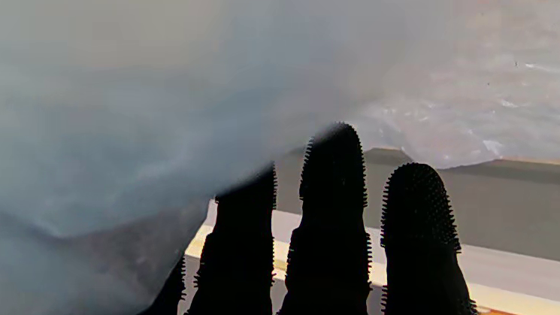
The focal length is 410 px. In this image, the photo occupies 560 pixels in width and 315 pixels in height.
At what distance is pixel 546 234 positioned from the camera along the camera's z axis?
15.04 inches

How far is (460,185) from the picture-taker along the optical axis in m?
0.413

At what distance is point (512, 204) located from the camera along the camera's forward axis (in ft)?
1.299

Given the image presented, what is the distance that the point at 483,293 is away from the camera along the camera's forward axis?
14.99 inches

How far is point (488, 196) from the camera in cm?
40.4

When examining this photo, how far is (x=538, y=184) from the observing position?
1.297ft

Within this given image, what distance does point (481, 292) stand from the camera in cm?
38.2

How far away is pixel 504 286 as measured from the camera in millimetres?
379

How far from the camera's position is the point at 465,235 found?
399 mm
